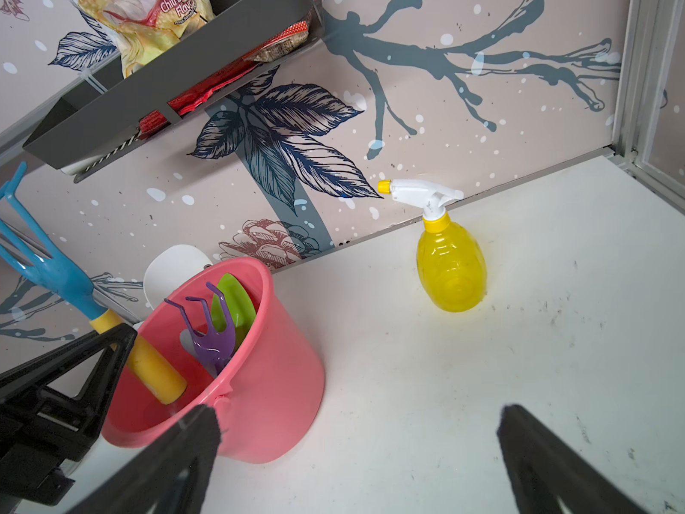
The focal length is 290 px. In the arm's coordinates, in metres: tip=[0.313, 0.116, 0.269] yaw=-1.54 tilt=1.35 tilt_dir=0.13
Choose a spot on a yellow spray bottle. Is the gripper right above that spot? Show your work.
Yellow spray bottle: at (451, 267)
Going straight down, the gripper lands: below the picture
Gap right in the picture ≈ 0.049 m
Gap up in the picture ≈ 0.223 m
Picture right, in the arm's axes = (cos(yaw), sin(yaw)) = (cos(-1.54), sin(-1.54)) = (0.031, -1.000)
Picture up, in the arm's axes = (-sin(yaw), cos(yaw)) = (1.000, 0.031)
Move = gap right × picture right + gap up × picture up = 0.049 × (0.031, -1.000) + 0.223 × (1.000, 0.031) = (0.225, -0.042) m
Target = tip + move = (0.313, 0.116) + (0.225, -0.042) = (0.538, 0.074) m
Length of the move = √(0.225² + (-0.042)²) = 0.229 m
Lined up (within 0.02 m)? 0.229 ≥ 0.02, so no
